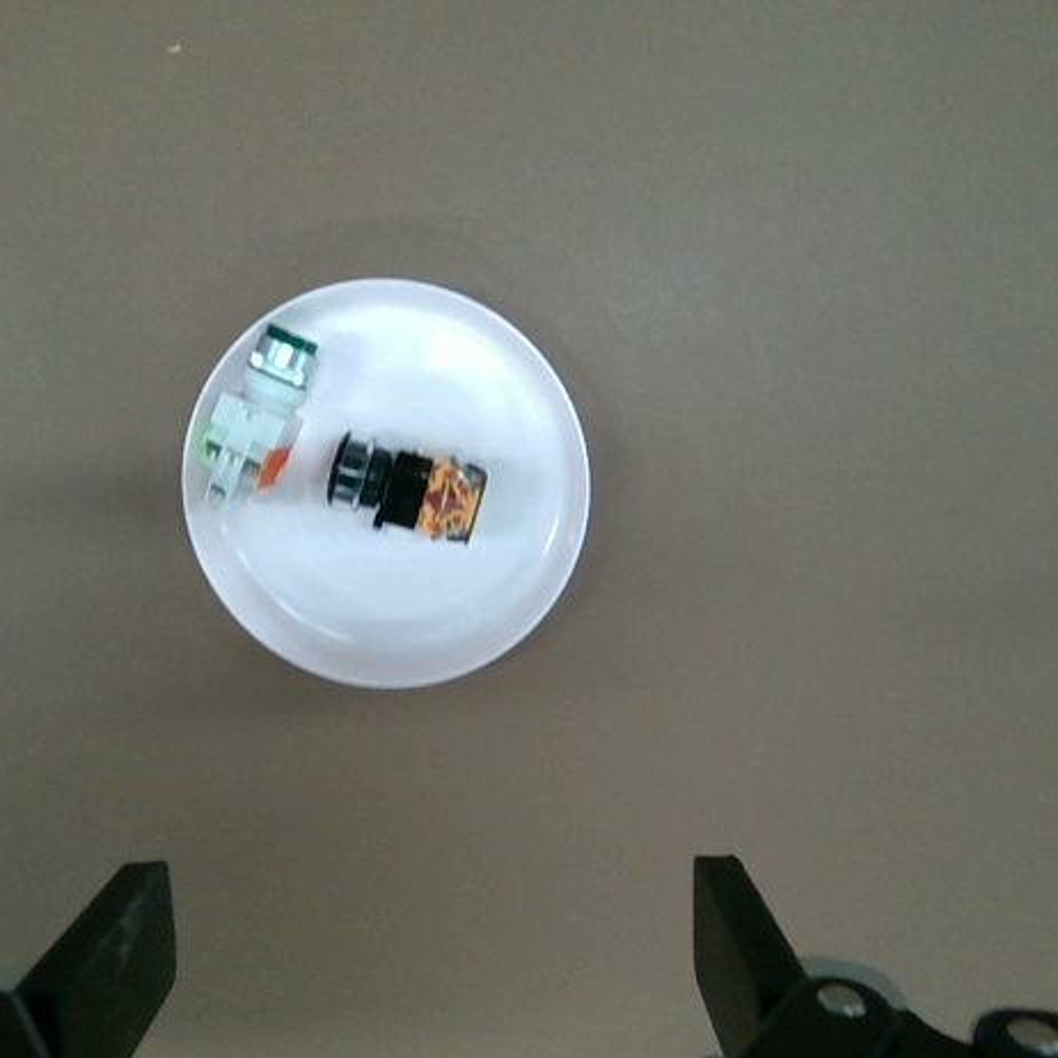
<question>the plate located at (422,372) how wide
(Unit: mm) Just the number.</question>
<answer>184</answer>
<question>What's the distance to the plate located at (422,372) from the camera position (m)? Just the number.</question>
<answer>0.404</answer>
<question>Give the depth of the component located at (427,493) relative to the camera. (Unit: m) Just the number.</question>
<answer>0.387</answer>
